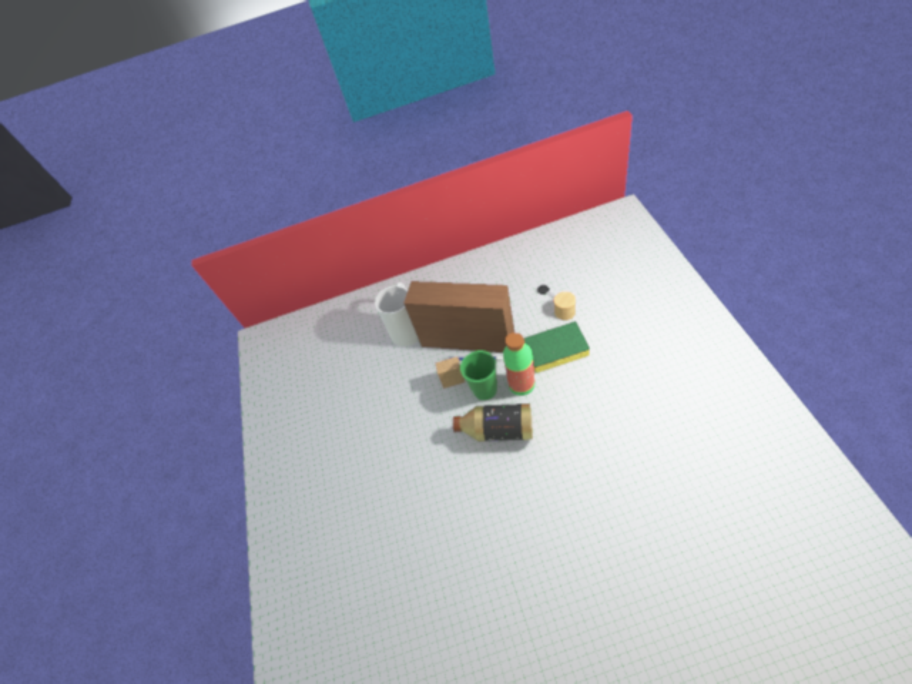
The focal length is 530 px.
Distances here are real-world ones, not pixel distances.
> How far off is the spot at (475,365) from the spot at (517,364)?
~11 centimeters
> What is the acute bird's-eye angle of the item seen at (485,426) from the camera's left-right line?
~3 deg
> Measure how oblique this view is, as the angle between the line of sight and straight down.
~37 deg
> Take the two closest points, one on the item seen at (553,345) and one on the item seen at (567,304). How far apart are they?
~2 centimeters
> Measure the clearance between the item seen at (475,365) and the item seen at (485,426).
~3 centimeters
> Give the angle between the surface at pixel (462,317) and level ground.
~90 deg
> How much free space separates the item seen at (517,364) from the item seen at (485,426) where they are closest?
~4 centimeters
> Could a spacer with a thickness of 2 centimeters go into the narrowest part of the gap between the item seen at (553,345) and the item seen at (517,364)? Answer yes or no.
no
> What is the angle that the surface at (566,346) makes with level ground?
~1 deg
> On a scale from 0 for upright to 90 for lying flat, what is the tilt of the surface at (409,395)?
~90 deg
